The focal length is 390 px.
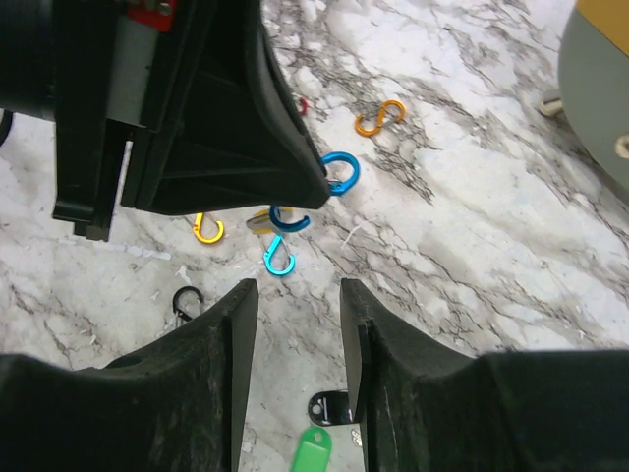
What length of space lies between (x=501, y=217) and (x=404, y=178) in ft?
0.290

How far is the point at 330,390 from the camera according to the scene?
0.878 feet

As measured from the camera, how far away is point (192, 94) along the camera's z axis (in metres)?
0.115

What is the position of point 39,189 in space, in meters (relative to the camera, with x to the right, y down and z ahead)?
(-0.229, -0.040, 0.317)

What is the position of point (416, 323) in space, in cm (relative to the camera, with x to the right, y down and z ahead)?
(7.5, 6.4, 29.0)

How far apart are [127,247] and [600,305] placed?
37.6 centimetres

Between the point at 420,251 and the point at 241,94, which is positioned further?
the point at 420,251

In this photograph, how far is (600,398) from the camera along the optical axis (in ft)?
0.104

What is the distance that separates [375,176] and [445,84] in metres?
0.132

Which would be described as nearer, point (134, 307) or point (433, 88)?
point (134, 307)

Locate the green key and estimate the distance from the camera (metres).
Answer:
(313, 453), 0.252 metres

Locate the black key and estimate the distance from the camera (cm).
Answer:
(329, 405), 26.3 cm

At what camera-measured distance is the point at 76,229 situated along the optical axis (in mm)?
115

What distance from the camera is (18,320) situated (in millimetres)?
277

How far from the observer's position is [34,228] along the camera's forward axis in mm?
304

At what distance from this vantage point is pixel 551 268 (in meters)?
0.312

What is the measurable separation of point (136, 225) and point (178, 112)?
235 mm

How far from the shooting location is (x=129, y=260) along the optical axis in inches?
11.74

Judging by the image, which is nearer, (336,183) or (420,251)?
(336,183)
